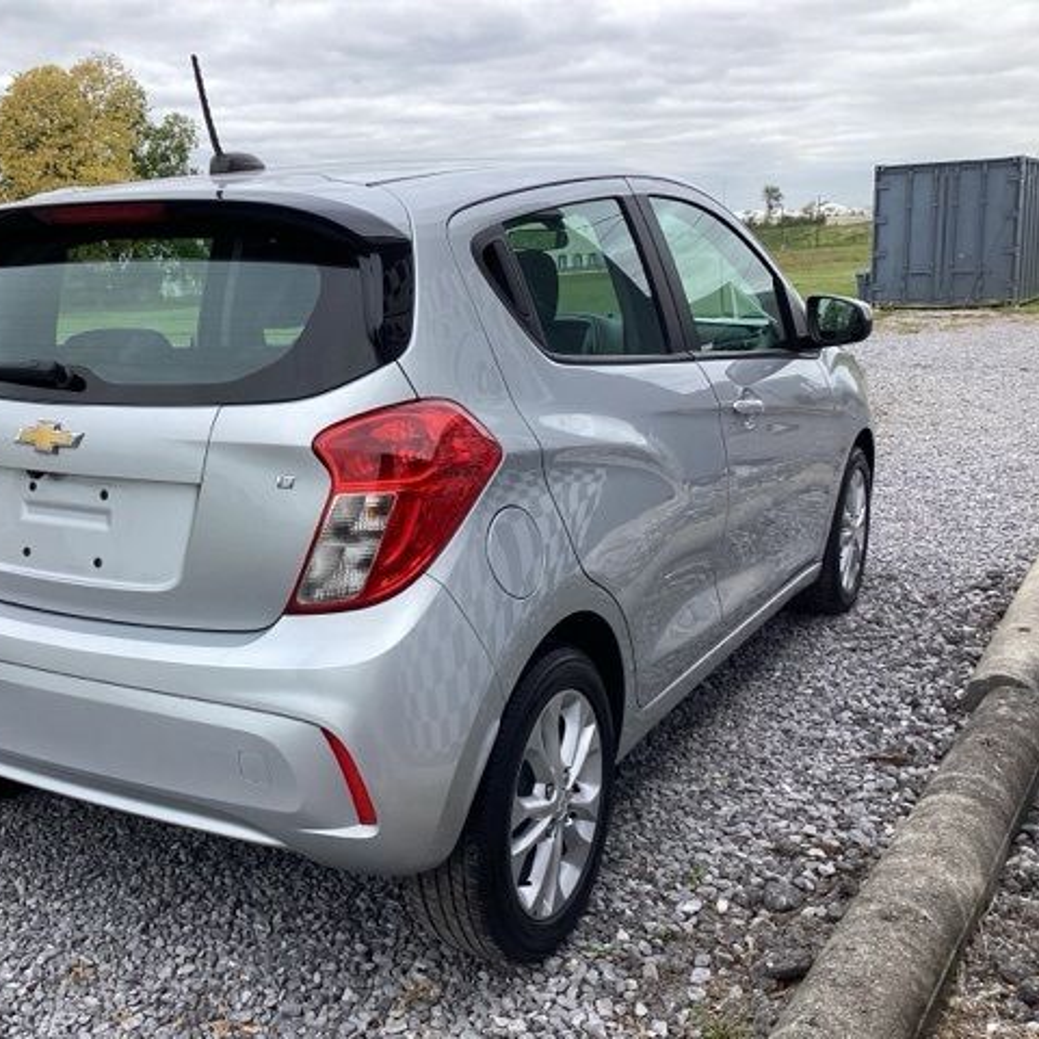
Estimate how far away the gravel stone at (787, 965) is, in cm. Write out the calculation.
Endpoints: (762, 965), (811, 965)
Physical span: about 10.8 cm
Span in the image = 811 - 762 = 49 px
Focal length: about 1240 px
Distance from the camera = focal length * physical span / span in the image = 1240 * 10.8 / 49 = 273.3 cm
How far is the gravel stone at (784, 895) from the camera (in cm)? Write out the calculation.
Endpoints: (761, 897), (802, 897)
Physical span: about 9.8 cm
Span in the image = 802 - 761 = 41 px
Distance from the camera = focal length * physical span / span in the image = 1240 * 9.8 / 41 = 296.4 cm
